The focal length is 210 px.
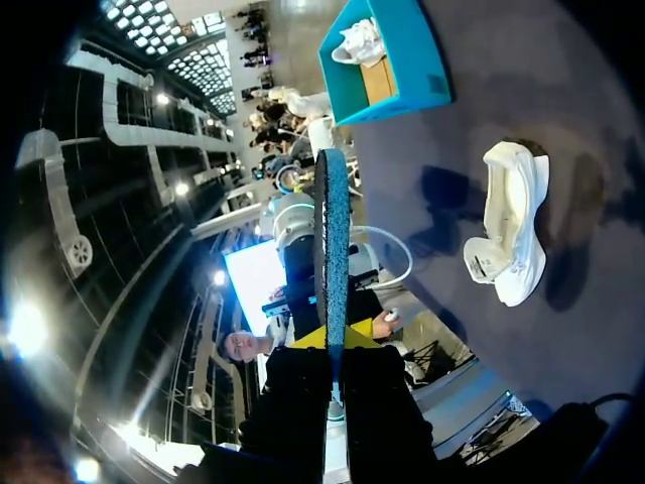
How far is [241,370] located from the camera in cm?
496.4

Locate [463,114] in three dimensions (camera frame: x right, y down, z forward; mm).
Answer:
(252, -266, 305)

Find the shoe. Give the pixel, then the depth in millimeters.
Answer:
[509, 223], 257 millimeters

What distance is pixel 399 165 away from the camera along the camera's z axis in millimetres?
608

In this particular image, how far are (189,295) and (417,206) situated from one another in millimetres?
6430

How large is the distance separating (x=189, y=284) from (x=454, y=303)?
6568 mm

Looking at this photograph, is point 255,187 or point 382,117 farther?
point 255,187

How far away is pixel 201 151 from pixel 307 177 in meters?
6.124

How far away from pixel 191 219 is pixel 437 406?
24.204 ft

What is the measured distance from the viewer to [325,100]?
173.8 cm

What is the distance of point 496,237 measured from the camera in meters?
0.258

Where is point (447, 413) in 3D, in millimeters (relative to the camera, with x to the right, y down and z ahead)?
(408, 608, 517)

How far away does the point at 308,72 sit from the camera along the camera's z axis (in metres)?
2.890

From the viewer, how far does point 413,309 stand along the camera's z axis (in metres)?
1.104

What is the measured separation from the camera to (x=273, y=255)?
1.991 m

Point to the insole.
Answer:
[333,243]

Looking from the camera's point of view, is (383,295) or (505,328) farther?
(383,295)

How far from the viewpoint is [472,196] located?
37.7 cm

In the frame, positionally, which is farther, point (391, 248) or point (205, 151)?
point (205, 151)
